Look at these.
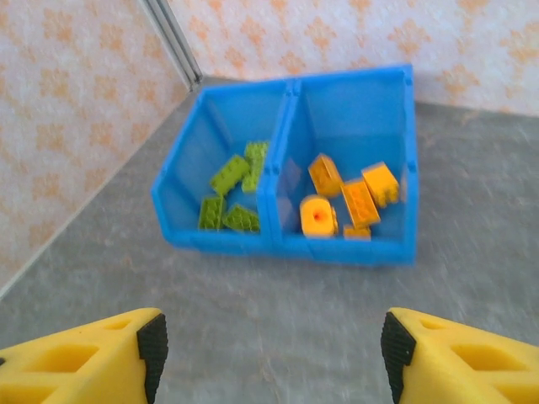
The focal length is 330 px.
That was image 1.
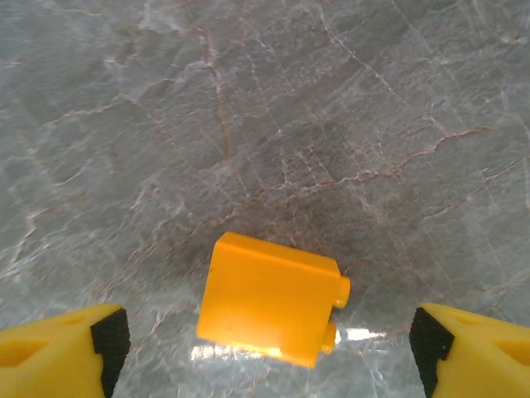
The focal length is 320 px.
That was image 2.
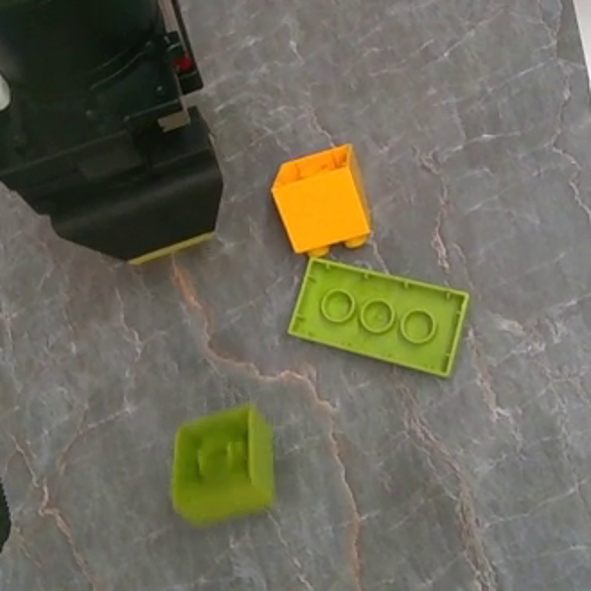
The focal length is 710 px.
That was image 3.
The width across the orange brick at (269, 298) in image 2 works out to 0.04 m.
